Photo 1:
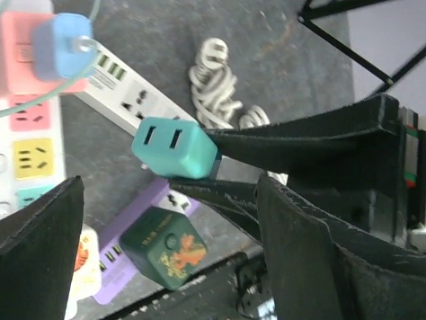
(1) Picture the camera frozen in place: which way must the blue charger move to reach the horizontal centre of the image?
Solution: Right
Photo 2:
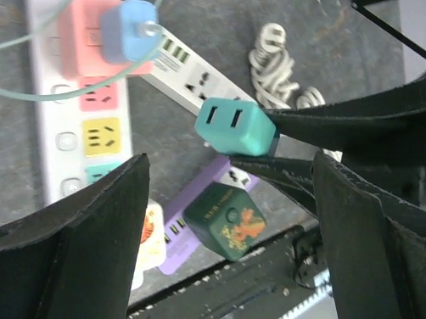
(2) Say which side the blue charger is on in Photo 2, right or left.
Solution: Left
